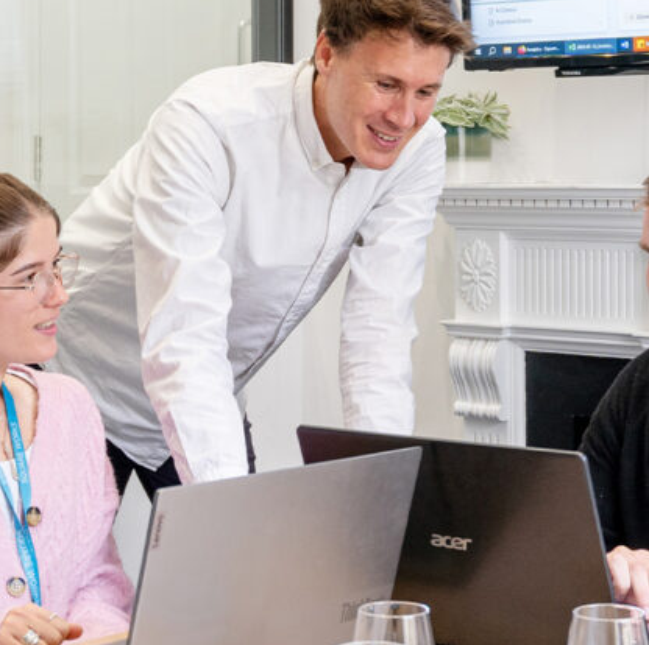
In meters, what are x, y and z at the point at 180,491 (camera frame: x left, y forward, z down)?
(0.11, 1.38, 0.13)

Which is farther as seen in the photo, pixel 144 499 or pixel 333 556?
pixel 144 499

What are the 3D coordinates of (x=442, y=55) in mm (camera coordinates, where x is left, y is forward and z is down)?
(-152, 2288, -346)

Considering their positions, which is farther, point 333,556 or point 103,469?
point 103,469

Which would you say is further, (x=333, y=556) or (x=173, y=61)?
(x=173, y=61)

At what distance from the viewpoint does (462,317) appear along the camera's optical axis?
3679mm

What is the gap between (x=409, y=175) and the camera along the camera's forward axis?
8.63ft

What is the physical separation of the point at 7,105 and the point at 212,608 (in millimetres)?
2122

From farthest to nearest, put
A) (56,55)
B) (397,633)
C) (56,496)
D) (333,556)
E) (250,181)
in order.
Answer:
1. (56,55)
2. (250,181)
3. (56,496)
4. (333,556)
5. (397,633)

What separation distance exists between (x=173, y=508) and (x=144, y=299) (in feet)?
3.32

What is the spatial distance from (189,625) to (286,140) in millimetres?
1166

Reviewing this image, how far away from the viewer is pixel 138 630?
1.41 m

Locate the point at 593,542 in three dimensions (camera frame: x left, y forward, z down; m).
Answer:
(-0.23, 1.58, 0.19)

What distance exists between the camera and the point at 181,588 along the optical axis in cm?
144

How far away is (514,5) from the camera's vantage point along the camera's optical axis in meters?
3.44

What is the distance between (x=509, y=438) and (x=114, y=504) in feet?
5.39

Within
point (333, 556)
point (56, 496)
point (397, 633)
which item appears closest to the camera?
point (397, 633)

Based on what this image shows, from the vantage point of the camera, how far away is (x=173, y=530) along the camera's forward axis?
139 cm

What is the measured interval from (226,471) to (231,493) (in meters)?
0.74

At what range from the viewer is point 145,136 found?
7.99 feet

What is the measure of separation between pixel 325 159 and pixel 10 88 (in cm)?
112

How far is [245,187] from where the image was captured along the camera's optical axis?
8.15 feet

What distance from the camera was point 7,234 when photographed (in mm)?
2093
